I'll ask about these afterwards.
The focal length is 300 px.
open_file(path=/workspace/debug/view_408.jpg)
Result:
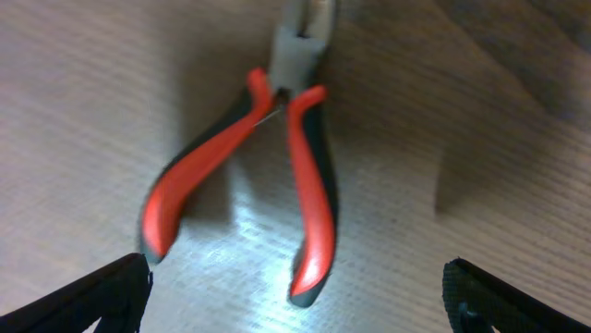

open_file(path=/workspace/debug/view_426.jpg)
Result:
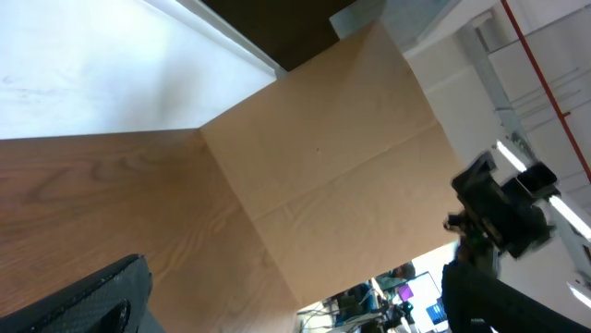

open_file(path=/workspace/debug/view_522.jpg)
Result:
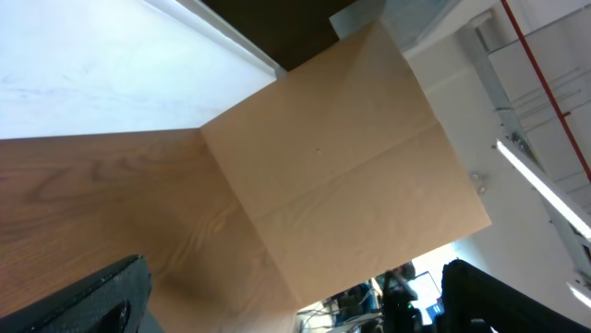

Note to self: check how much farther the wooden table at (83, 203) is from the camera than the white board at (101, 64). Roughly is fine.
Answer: About 0.12m
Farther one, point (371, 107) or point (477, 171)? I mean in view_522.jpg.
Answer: Point (477, 171)
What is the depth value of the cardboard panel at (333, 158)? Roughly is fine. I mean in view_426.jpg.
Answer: About 1.08m
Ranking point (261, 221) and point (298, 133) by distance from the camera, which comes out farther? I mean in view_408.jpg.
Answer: Point (261, 221)
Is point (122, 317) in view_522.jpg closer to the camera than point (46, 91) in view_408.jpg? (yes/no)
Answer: Yes
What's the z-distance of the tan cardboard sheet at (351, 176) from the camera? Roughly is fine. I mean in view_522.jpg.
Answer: About 1.08m
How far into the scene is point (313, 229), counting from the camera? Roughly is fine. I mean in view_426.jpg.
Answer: About 1.13m
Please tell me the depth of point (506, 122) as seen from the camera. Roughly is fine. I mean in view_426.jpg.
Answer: About 3.09m
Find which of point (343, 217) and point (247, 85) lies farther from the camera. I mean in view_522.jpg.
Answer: Point (343, 217)
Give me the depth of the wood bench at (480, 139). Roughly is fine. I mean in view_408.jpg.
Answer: About 0.10m
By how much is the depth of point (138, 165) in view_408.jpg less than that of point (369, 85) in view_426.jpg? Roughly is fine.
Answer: 0.91m
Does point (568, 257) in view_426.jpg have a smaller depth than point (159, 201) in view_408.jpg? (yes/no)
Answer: No
